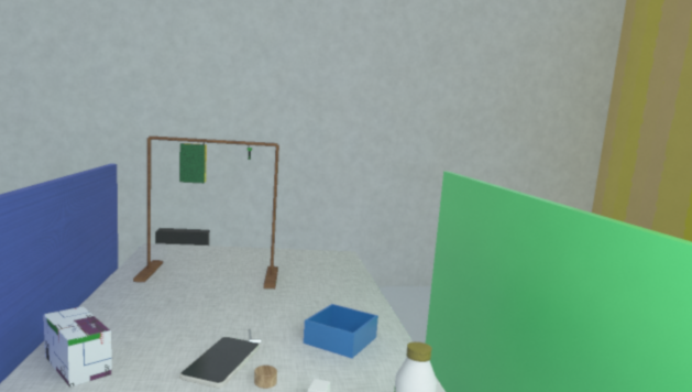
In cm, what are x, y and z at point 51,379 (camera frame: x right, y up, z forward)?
(-44.5, -27.6, 71.5)

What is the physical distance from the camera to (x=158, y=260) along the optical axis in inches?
51.96

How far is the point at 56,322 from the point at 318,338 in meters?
0.436

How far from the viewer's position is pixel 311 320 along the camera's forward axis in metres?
0.931

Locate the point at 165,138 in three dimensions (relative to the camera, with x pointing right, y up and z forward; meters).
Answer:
(-0.440, 0.141, 1.199)

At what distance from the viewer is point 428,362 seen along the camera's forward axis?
62.3cm

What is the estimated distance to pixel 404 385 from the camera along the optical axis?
616mm

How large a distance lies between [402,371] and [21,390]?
54.2cm

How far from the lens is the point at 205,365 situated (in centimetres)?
78.8

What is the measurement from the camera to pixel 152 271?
1.227 meters

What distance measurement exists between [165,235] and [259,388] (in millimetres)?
1762

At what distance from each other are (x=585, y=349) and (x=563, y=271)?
14.6 centimetres

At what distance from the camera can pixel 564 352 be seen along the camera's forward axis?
0.956 m

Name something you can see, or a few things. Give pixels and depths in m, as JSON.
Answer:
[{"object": "cylinder", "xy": [265, 377], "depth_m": 0.747}, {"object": "sponge", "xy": [193, 163], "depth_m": 1.217}, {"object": "phone", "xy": [220, 362], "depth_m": 0.800}]

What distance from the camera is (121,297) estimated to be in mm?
1062
